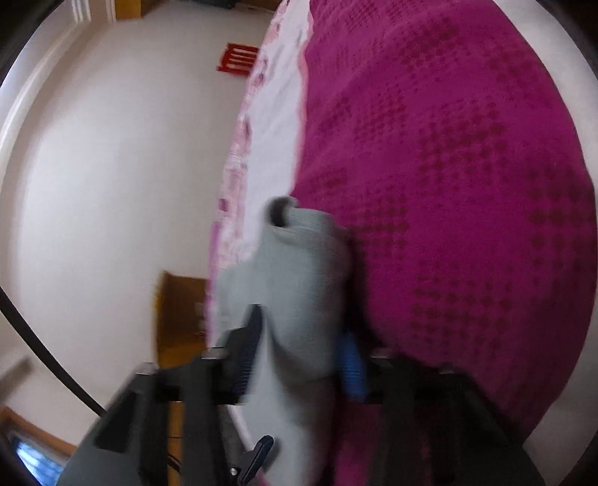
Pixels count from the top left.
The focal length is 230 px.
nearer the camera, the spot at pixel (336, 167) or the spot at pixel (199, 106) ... the spot at pixel (336, 167)
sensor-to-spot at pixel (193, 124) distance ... 60.1in
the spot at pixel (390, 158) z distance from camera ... 3.2in
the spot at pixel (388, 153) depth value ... 3.3in
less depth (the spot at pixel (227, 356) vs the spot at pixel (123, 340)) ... the spot at pixel (227, 356)
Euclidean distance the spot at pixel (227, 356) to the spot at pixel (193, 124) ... 78.3in
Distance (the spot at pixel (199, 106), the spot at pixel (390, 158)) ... 81.3in
